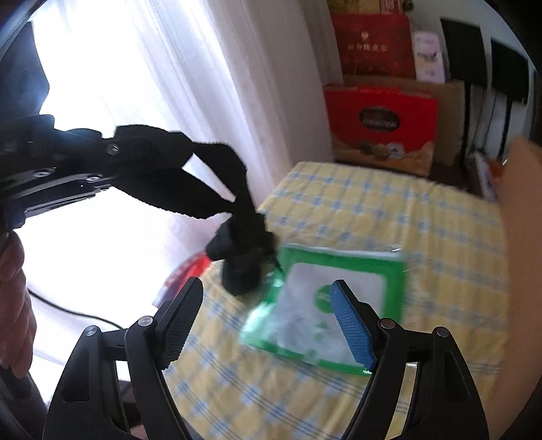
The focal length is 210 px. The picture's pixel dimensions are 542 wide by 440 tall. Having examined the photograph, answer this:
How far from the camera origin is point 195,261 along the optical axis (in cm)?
44.8

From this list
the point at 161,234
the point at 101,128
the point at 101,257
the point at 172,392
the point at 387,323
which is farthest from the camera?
the point at 161,234

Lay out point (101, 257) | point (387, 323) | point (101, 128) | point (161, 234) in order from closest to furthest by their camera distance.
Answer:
point (387, 323)
point (101, 128)
point (101, 257)
point (161, 234)

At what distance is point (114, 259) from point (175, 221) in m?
0.16

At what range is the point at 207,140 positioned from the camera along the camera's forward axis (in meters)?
0.33

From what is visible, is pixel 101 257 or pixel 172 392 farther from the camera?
pixel 101 257

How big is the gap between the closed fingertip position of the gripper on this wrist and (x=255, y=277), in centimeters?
7.7

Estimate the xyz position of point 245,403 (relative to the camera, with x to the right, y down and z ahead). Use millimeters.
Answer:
(-18, 154, 131)

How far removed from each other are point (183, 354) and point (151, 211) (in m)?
0.29

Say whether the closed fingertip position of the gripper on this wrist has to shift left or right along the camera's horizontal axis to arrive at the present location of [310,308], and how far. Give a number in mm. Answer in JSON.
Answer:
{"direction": "right", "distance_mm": 37}

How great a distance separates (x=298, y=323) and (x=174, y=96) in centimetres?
35.6

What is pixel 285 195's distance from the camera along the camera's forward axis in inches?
11.96

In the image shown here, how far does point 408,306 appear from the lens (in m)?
0.15

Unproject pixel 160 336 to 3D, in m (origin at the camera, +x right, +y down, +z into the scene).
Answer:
(-0.040, 0.042, 0.064)

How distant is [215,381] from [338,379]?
111 mm

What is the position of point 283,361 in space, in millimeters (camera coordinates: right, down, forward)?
(15, 118, 152)

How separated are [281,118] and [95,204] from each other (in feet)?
1.21

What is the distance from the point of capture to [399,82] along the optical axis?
1.256 ft

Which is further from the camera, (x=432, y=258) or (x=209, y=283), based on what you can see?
(x=209, y=283)

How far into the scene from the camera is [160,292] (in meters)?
0.42

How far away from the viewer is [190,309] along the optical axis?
0.295 ft

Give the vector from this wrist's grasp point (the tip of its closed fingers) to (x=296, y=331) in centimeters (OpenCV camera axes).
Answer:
(2.5, 5.3, 2.9)

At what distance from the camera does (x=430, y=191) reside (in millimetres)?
218

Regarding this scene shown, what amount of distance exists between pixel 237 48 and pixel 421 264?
35.2cm

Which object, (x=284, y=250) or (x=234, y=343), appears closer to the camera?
(x=234, y=343)

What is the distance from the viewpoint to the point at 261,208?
301 mm

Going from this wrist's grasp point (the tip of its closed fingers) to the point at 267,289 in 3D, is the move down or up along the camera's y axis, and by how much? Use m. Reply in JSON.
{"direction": "down", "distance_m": 0.028}
